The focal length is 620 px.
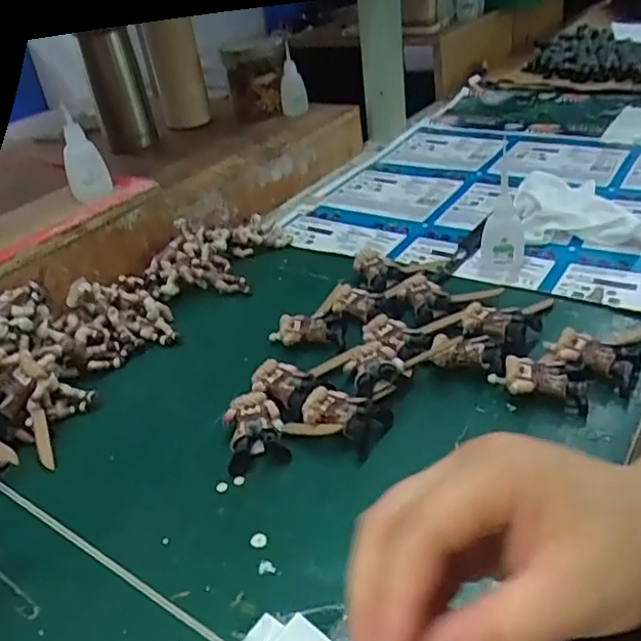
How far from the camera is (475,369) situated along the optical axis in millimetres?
421

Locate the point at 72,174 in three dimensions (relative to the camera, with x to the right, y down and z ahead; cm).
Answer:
(-21.5, -12.6, 53.5)

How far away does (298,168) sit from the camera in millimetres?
754

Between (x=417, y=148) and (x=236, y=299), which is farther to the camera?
(x=417, y=148)

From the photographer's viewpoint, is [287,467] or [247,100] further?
[247,100]

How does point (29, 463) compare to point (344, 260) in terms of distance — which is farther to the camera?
point (344, 260)

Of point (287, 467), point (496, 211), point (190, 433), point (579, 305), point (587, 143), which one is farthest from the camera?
point (587, 143)

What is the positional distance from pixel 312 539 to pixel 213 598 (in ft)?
0.198

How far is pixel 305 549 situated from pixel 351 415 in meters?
0.087

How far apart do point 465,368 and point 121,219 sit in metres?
0.325

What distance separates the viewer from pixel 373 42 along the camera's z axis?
2.621 ft

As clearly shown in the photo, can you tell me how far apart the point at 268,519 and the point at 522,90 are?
869 mm

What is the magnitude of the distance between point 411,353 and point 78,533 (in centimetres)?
24.4

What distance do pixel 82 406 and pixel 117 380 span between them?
3.7 cm

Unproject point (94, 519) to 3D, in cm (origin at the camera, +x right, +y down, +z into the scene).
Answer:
(-13.5, 11.9, 36.9)

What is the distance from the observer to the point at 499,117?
2.927ft

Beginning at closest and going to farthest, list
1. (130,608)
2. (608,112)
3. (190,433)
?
(130,608) < (190,433) < (608,112)

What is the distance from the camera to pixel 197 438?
0.414 metres

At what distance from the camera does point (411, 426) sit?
395 millimetres

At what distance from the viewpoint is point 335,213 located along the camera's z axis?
0.687 m

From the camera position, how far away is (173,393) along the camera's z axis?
18.56 inches

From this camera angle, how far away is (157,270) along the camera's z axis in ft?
1.845

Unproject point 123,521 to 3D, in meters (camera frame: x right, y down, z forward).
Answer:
(-0.117, 0.119, 0.365)
